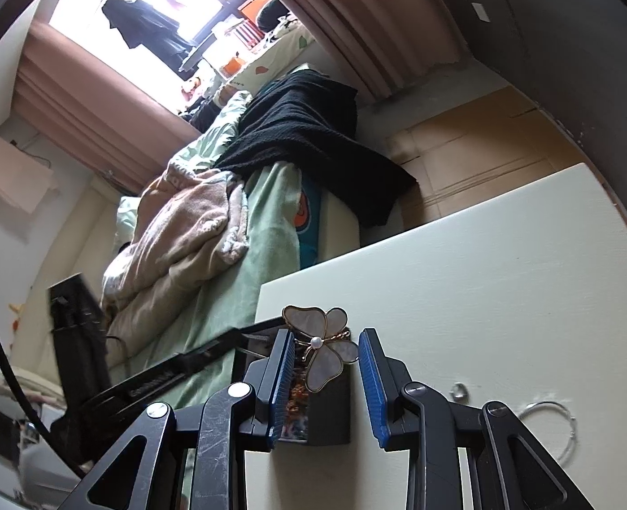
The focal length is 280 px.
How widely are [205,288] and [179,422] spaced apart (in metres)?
0.462

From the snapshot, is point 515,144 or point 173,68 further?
point 173,68

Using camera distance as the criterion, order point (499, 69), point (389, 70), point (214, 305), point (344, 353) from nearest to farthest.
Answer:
point (344, 353) → point (214, 305) → point (499, 69) → point (389, 70)

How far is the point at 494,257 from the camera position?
0.648 feet

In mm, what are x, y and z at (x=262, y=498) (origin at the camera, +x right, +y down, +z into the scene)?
(-59, 257, 205)

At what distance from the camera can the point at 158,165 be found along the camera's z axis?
1750 millimetres

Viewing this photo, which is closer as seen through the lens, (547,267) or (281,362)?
(281,362)

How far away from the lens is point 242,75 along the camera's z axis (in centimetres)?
133.3

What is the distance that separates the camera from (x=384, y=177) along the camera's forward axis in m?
0.824

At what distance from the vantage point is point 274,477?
21.5 centimetres

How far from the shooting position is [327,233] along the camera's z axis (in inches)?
25.90

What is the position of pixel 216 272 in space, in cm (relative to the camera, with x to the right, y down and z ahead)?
(-17.9, 3.1, 48.8)

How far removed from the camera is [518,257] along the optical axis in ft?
0.596

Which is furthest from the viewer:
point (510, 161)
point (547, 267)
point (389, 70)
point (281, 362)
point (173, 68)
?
point (173, 68)

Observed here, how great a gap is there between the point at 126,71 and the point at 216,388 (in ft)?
6.666

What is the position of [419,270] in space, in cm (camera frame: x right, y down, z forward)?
(9.8, 1.4, 24.3)

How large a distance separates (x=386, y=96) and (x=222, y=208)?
3.891 feet

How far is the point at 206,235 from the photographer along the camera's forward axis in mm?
498

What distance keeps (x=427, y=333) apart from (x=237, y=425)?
0.607 feet

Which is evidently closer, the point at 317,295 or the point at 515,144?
the point at 317,295

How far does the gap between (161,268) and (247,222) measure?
0.218 metres

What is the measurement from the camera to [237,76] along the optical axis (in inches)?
52.62

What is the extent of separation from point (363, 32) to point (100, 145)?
6.328ft
